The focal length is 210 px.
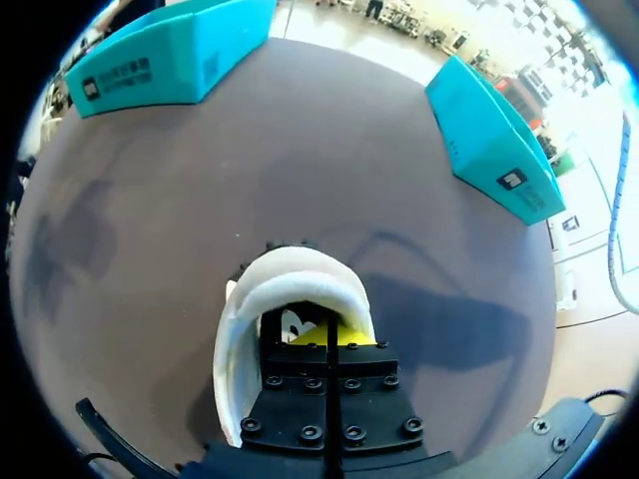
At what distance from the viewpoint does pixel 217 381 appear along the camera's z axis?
69 millimetres

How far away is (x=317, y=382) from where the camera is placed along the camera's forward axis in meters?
0.065

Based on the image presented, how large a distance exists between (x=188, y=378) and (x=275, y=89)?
1.198 feet

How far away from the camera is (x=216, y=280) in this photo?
0.514ft

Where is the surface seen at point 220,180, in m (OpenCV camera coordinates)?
(-0.113, -0.065, 0.180)

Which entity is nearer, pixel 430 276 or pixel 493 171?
pixel 430 276

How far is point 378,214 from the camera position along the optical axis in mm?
225

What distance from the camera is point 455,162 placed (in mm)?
296

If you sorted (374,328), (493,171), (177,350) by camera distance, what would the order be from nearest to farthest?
(177,350) → (374,328) → (493,171)

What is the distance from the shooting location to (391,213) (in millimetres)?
231

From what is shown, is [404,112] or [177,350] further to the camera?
[404,112]

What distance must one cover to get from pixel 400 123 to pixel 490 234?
247 mm

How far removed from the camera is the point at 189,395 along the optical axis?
116mm

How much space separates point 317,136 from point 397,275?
0.614ft

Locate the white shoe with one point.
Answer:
[291, 285]

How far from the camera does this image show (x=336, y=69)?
30.0 centimetres

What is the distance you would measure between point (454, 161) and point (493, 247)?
0.542ft

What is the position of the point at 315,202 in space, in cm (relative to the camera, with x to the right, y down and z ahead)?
(-1.8, -4.3, 20.5)
